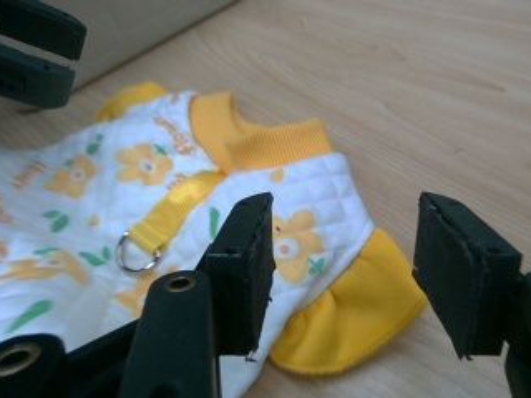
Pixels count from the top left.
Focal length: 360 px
What gripper opening do I need for the yellow cuff near (372, 302)? Tell me briefly.

1.1 in

Does the garment near (55, 199) or the yellow cuff near (372, 302) sit farther from the camera? Tell me briefly.

The garment, by depth.

From end to end, how long is the yellow cuff near (372, 302)? Tell me briefly.

Looks like 2.3 in.

